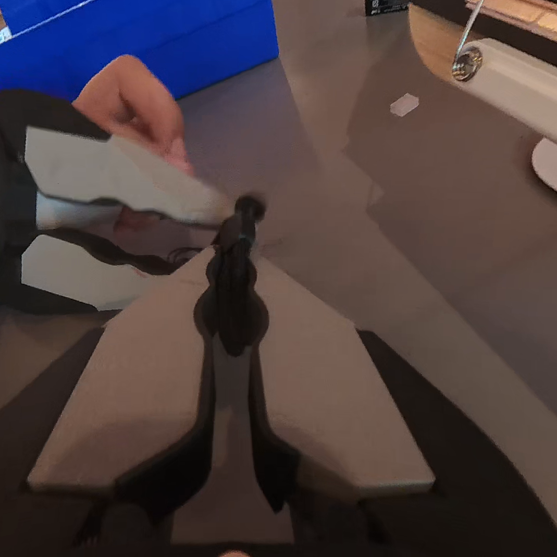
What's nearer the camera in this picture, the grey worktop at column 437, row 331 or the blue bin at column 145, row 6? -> grey worktop
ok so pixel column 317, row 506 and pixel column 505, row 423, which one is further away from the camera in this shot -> pixel column 505, row 423
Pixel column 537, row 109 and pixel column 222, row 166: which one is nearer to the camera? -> pixel column 537, row 109
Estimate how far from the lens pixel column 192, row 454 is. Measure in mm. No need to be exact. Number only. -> 68
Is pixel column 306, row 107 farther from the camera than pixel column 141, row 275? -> Yep.
